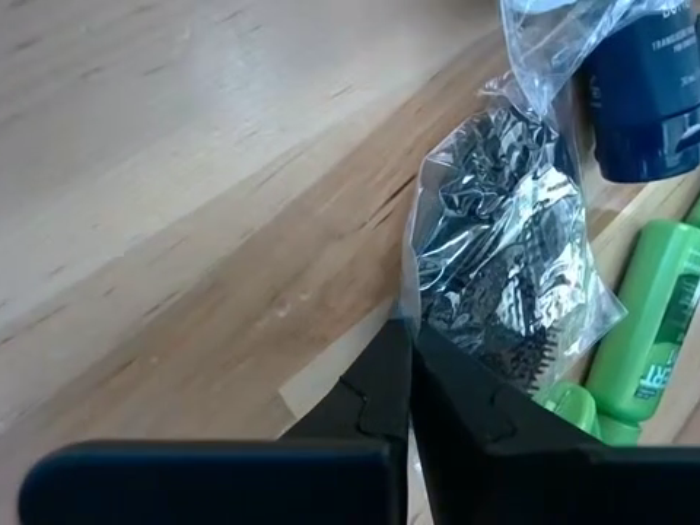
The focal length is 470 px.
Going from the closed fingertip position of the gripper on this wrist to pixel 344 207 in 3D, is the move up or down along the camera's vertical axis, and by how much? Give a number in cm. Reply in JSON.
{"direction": "up", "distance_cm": 3.2}

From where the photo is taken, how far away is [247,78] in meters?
0.081

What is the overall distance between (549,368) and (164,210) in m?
0.114

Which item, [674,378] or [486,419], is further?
[674,378]

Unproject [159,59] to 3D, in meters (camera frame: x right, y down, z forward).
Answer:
(-0.029, -0.031, 0.072)

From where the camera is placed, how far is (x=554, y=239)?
0.429ft

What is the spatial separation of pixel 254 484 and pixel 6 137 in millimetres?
59

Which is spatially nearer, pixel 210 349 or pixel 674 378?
pixel 210 349

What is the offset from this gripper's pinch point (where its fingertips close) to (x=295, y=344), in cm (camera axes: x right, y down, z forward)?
(-2.4, -0.2, -0.7)

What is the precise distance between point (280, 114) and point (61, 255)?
0.141 feet

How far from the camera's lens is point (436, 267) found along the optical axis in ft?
0.382

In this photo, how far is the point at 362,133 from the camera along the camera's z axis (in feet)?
0.323

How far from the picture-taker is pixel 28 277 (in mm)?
70

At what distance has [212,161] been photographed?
0.267 feet

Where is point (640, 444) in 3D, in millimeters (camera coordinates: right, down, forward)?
(170, 106, 270)

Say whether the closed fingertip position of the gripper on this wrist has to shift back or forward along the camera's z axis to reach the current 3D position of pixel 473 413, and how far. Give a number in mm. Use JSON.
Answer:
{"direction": "back", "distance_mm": 45}

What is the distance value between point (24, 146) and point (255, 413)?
0.065 metres

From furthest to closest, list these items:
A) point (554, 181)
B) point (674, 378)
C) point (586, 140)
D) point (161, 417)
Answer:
point (674, 378) → point (586, 140) → point (554, 181) → point (161, 417)

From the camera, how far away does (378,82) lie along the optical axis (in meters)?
0.097

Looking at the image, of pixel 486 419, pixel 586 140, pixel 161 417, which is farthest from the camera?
pixel 586 140

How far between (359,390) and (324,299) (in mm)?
35

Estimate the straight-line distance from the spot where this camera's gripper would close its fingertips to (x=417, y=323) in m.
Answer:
0.009

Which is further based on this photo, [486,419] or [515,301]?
[515,301]

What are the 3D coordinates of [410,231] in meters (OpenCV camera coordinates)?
(0.015, -0.008, 0.113)

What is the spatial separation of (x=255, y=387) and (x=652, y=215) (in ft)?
0.596

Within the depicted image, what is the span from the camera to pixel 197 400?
91mm

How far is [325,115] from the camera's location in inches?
3.63
